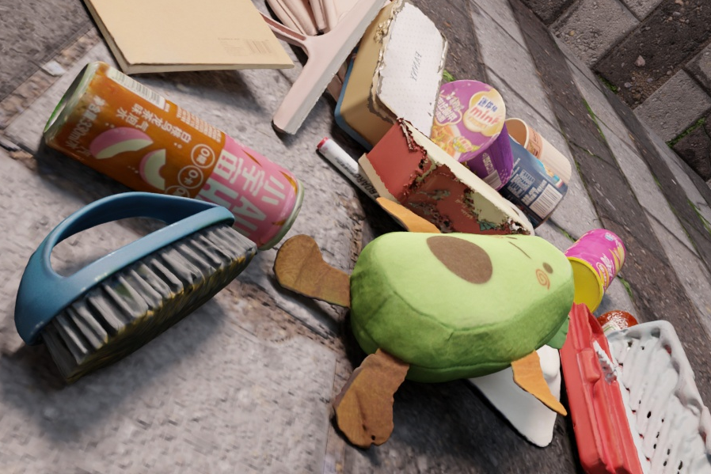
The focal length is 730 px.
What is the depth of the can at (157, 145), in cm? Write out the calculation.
Edge pixels: (61, 97), (295, 219)
Physical size parallel to the image plane: about 16.3 cm
Apparent size = sqrt((295 - 61)^2 + (219 - 97)^2) = 264 px
Distance from the camera = focal length * physical size / apparent size = 730 * 16.3 / 264 = 45.1 cm
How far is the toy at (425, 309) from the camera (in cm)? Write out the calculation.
Edge pixels: (273, 269), (573, 271)
Physical size parallel to the image plane: about 21.9 cm
Apparent size = sqrt((573 - 273)^2 + (271 - 269)^2) = 300 px
Distance from the camera = focal length * physical size / apparent size = 730 * 21.9 / 300 = 53.3 cm
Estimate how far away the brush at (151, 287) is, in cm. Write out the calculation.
Edge pixels: (25, 343), (221, 206)
Physical size parallel to the image plane: about 12.1 cm
Apparent size = sqrt((221 - 25)^2 + (343 - 206)^2) = 239 px
Distance from the camera = focal length * physical size / apparent size = 730 * 12.1 / 239 = 37.0 cm
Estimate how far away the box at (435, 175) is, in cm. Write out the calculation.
Edge pixels: (393, 124), (533, 234)
Physical size parallel to the image plane: about 16.8 cm
Apparent size = sqrt((533 - 393)^2 + (234 - 124)^2) = 178 px
Distance from the camera = focal length * physical size / apparent size = 730 * 16.8 / 178 = 68.9 cm
